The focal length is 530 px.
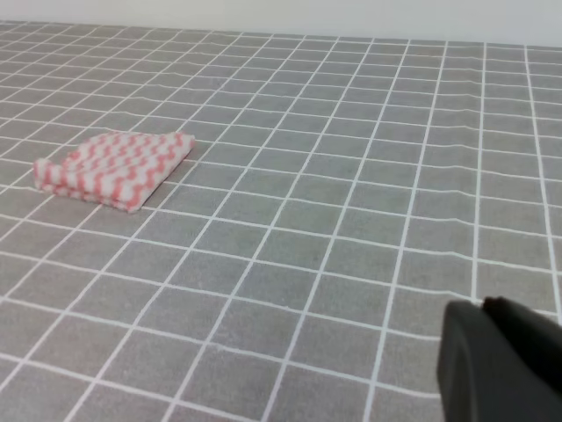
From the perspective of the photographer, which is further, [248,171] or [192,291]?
[248,171]

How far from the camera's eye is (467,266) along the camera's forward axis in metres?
0.30

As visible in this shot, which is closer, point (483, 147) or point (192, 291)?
point (192, 291)

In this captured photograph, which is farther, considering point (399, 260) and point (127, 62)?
point (127, 62)

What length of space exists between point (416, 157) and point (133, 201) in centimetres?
20.6

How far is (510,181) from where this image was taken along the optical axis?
1.198 ft

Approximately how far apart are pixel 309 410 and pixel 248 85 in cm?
36.8

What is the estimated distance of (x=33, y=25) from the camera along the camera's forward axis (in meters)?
0.72

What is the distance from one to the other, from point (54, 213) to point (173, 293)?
0.12m

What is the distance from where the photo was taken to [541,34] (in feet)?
1.85

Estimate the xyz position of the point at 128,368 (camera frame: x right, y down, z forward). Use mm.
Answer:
(-66, 65, 248)

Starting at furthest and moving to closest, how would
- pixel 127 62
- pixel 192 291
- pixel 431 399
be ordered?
pixel 127 62 → pixel 192 291 → pixel 431 399

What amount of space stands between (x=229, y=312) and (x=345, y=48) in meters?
0.41

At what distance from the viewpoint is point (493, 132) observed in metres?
0.42

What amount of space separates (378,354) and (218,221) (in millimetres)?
138

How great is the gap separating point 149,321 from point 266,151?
7.31 inches

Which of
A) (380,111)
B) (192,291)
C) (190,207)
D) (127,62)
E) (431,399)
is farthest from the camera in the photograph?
(127,62)

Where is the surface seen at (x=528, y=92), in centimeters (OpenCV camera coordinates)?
(22.8, -12.0, 47.9)

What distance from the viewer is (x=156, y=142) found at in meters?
0.41

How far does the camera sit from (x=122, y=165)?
376 mm

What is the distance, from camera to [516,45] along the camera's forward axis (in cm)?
57.8

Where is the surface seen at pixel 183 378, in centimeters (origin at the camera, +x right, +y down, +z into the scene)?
(-3.9, 6.8, 24.2)

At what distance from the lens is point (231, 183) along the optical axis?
376 millimetres
